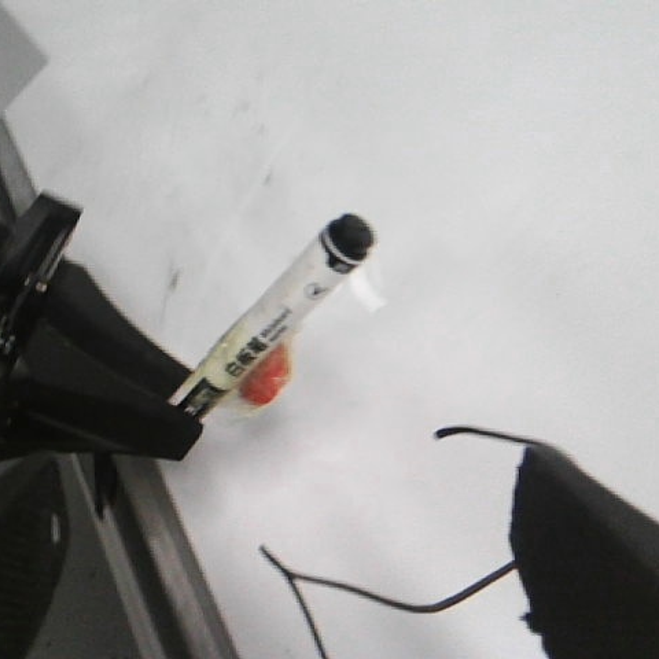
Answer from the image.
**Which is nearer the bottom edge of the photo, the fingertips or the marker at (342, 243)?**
The fingertips.

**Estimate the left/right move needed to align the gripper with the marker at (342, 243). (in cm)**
Right: 1.3 cm.

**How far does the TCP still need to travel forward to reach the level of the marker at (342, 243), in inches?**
3.3 in.

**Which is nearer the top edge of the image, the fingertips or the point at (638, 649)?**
The fingertips.

